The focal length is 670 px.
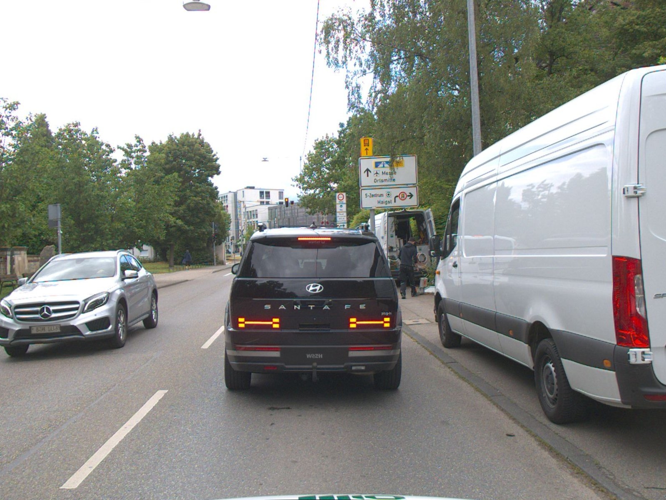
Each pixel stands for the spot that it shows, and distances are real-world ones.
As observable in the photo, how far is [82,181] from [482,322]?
88.6 feet

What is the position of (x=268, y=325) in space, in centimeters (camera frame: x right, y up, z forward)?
(-62, -69, 645)

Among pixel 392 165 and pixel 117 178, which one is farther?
pixel 117 178

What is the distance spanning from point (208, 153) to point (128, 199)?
28.7 meters

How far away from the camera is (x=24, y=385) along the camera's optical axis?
7801 millimetres

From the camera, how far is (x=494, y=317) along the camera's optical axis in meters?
7.46

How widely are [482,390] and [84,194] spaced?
29310 millimetres

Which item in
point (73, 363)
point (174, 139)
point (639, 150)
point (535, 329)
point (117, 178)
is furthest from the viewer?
point (174, 139)

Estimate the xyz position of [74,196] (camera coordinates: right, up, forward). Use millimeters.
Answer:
(-12392, 2434, 31895)

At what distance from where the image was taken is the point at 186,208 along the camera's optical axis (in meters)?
57.9

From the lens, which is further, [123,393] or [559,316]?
[123,393]

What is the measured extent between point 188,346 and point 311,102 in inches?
553

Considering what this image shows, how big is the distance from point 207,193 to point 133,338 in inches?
1923

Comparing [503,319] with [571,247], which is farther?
[503,319]

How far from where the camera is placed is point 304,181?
62371mm

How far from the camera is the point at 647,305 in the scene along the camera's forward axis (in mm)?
4434

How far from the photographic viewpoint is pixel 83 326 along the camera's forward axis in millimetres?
10500

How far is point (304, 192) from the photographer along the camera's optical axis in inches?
2673

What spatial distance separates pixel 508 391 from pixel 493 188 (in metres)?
2.15

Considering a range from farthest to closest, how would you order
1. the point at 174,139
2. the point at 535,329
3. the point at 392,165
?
the point at 174,139 → the point at 392,165 → the point at 535,329

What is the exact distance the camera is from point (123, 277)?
11.5 metres

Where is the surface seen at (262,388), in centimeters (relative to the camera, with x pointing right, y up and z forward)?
(-67, -125, 635)

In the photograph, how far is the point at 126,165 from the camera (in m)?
32.4
